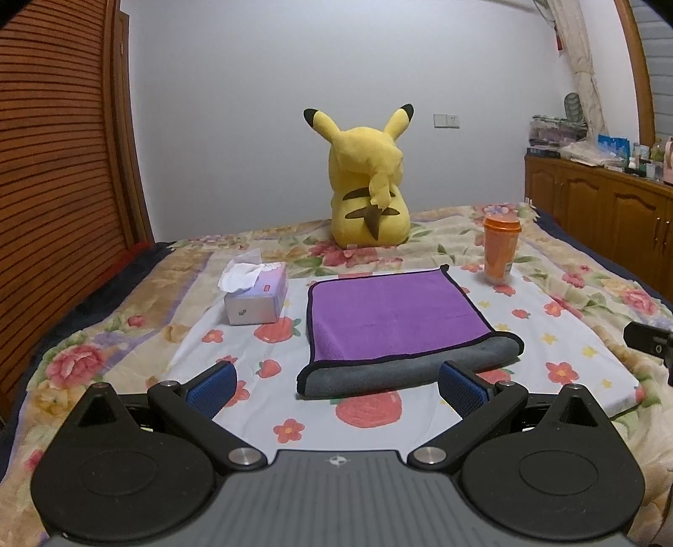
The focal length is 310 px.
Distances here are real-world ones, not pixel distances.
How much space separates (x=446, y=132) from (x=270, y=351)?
5.838 ft

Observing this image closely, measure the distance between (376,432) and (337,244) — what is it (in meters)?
0.69

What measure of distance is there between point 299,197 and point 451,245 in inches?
46.77

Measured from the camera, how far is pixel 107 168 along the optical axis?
72.0 centimetres

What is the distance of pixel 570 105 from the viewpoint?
4.696 ft

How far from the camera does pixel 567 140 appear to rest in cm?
134.2

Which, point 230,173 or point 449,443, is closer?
point 449,443

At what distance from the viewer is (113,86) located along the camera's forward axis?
63.8cm

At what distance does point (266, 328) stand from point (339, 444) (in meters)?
0.27

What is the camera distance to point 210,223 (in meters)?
1.84

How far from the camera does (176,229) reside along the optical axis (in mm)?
1835

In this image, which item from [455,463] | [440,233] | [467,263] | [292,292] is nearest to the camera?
[455,463]

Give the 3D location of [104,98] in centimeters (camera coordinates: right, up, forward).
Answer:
(-73.8, 60.4, 62.3)

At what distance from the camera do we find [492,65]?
4.735 feet

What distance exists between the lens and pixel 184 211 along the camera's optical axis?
1785mm

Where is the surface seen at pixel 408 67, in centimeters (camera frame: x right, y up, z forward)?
(40.7, 132.6, 148.1)

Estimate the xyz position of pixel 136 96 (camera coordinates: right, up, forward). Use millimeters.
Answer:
(-1318, 1255, 1403)

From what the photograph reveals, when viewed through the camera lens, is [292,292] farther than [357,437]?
Yes

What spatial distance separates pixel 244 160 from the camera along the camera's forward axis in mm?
1684

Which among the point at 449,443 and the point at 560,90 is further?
the point at 560,90

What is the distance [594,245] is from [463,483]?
5.860 feet

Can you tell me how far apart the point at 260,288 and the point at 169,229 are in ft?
5.54

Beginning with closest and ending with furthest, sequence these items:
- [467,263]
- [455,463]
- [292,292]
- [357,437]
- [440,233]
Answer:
[455,463]
[357,437]
[292,292]
[467,263]
[440,233]
